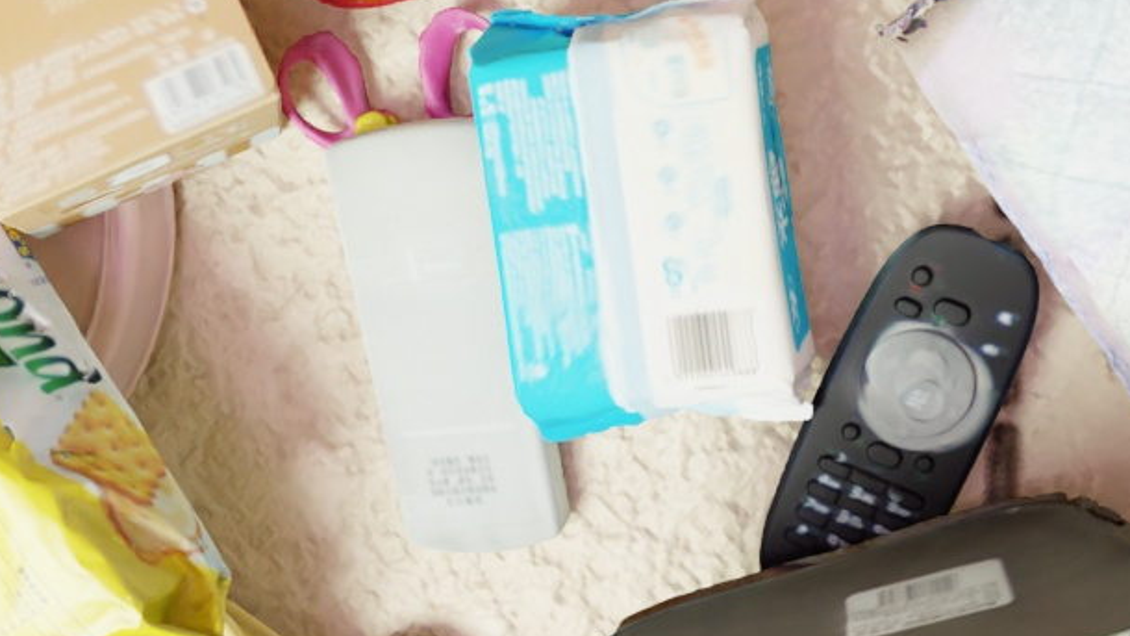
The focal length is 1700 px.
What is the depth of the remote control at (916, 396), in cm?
53.3
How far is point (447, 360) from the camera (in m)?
0.561
